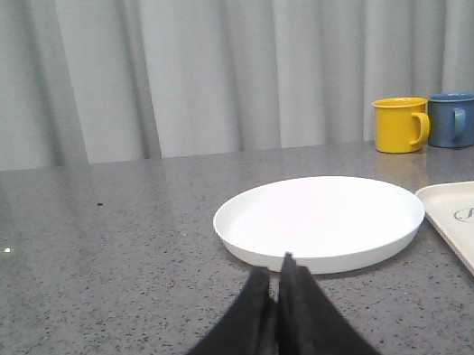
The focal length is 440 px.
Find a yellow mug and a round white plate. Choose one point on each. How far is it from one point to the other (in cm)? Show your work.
Yellow mug: pixel (403, 122), depth ~ 60.5 cm
Round white plate: pixel (339, 223), depth ~ 41.4 cm
Gap in the image plane ~ 16.8 cm
Depth gap = 60.5 - 41.4 = 19.1 cm
Straight-line distance = sqrt(gap in the image plane**2 + depth gap**2) = sqrt(16.8**2 + 19.1**2) = 25.4 cm
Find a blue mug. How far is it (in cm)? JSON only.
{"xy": [453, 112], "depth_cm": 60.1}
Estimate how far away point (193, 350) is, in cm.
7.7
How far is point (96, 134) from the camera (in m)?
0.71
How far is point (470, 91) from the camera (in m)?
0.69
